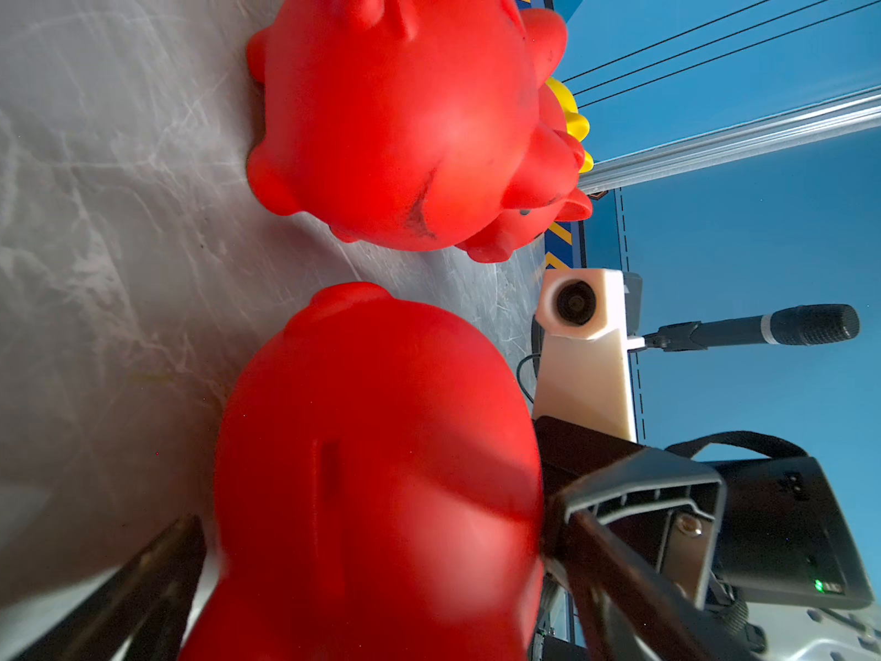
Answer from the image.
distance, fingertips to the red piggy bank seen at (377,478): 2.6 centimeters
